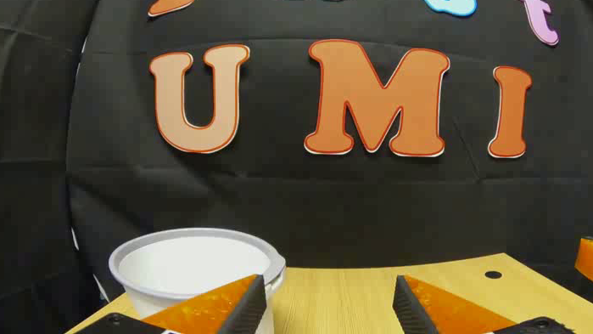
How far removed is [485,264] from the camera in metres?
0.572

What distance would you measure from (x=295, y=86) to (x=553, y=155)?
2.679ft

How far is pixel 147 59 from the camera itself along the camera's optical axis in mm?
623

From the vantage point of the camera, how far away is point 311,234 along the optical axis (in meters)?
0.648

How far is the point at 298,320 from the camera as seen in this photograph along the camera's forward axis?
0.448 m

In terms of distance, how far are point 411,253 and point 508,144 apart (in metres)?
0.435

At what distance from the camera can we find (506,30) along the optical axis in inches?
20.63

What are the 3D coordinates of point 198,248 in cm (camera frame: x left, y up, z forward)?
(16.8, -15.5, 41.3)

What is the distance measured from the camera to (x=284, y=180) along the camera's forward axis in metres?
0.628

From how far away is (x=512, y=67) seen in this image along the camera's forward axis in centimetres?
53.6

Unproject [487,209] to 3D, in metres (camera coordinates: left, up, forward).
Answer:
(-0.510, -0.141, 0.586)

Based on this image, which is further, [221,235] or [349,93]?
[349,93]

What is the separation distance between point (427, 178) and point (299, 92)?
0.388m

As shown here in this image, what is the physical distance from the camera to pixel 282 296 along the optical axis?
542 millimetres

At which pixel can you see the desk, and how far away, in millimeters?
(338, 295), 540 millimeters

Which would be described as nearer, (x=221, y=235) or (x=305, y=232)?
(x=221, y=235)

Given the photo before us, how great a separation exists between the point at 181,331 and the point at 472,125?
2.364ft

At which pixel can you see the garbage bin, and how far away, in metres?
[194,269], 0.391 metres
